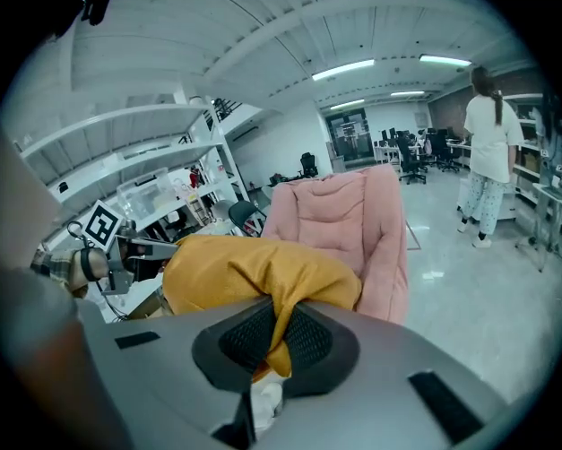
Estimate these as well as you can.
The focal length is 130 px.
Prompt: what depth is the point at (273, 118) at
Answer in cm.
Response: Approximately 398.6 centimetres.

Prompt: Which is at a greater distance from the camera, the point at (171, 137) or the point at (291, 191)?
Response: The farther one is the point at (171, 137).

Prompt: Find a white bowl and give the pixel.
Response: I don't see a white bowl.

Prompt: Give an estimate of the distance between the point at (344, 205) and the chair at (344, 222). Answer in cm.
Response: Estimated: 8.2 centimetres.

